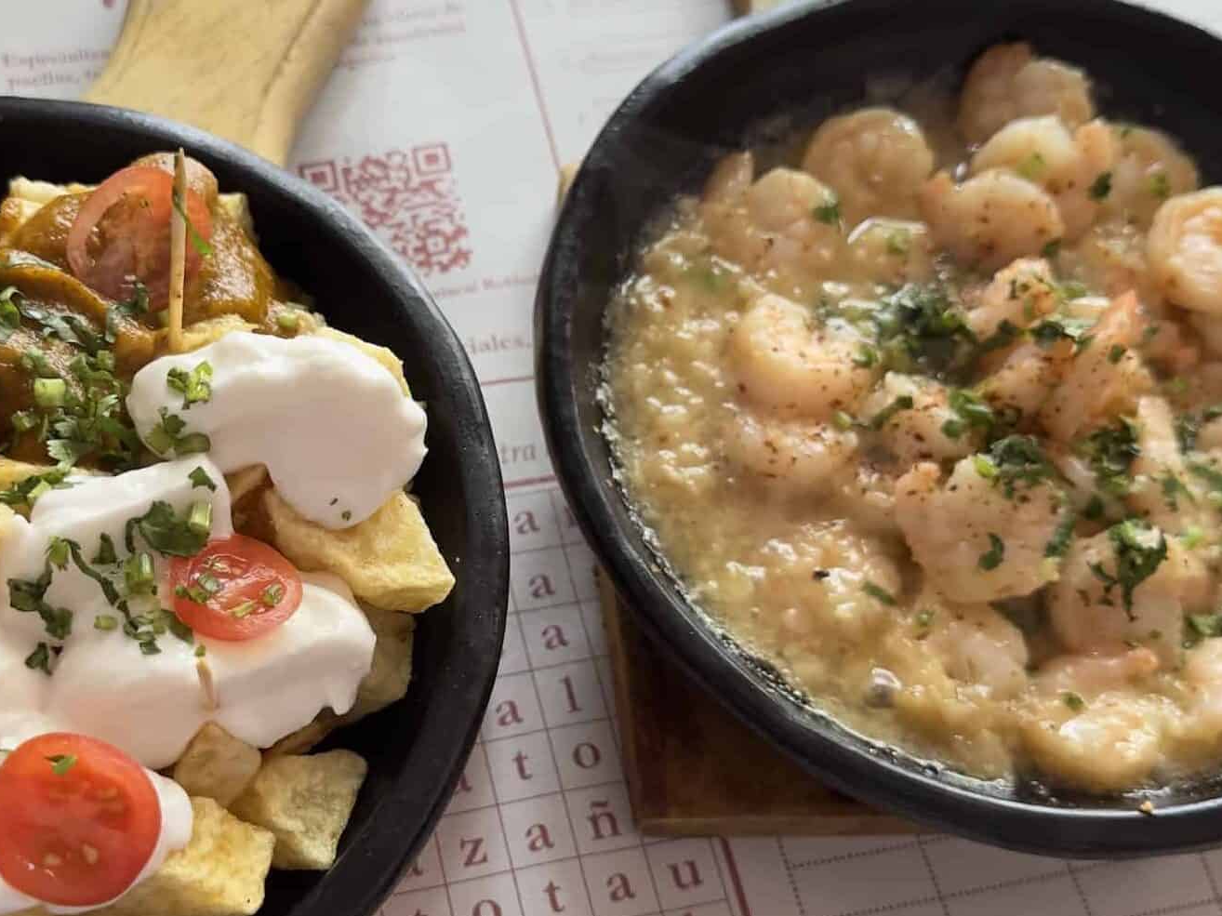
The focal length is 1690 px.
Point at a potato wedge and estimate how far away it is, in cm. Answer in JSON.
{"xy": [368, 551], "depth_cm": 24.5}
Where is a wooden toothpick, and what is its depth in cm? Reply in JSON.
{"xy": [176, 254], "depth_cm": 24.6}
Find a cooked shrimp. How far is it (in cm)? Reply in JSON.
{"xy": [979, 530], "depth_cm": 27.9}
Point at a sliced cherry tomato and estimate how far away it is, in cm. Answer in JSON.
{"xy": [71, 819], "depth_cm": 21.2}
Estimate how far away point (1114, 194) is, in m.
0.326
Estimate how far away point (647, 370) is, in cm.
30.3
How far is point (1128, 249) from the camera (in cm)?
32.1
